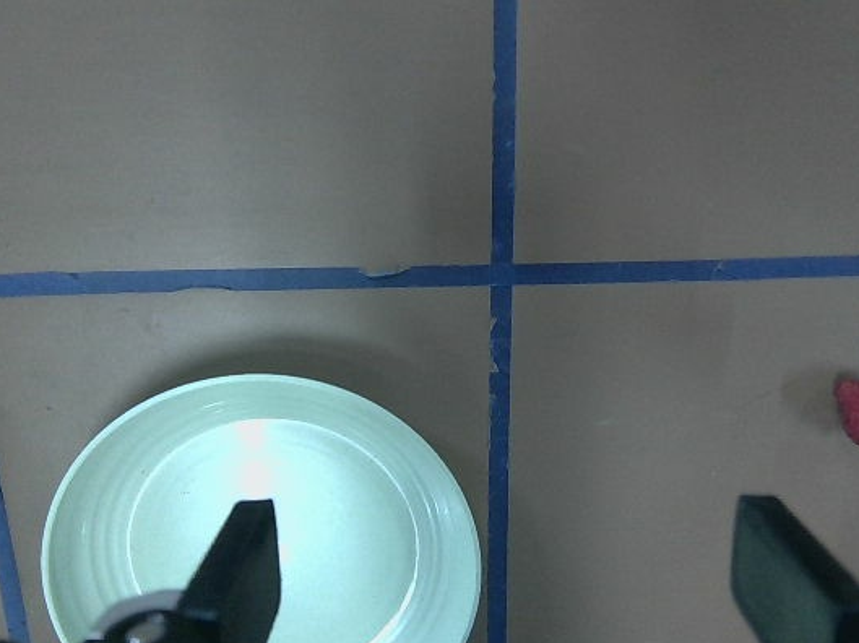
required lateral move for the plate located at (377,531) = Left.
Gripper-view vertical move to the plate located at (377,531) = Down.
